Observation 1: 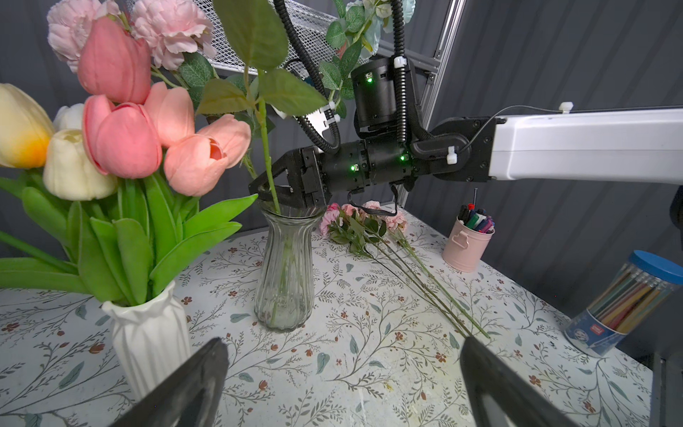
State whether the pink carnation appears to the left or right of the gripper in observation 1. left
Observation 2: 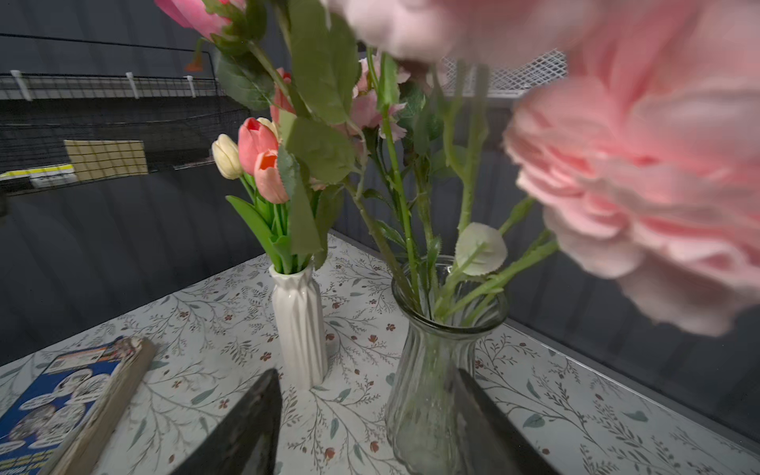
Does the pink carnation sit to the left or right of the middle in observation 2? right
